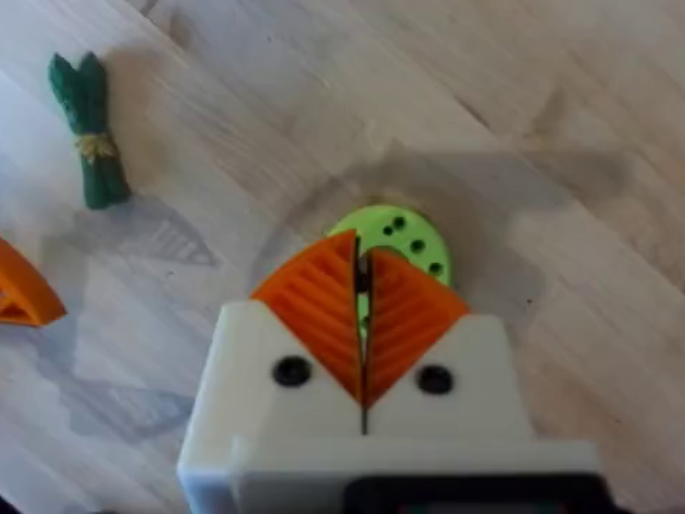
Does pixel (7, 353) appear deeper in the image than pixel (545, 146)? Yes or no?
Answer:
yes
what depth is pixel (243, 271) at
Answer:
That's 14.6in.
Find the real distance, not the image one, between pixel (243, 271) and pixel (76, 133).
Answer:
It's about 5.6in.
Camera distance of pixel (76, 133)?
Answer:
Approximately 13.6in.
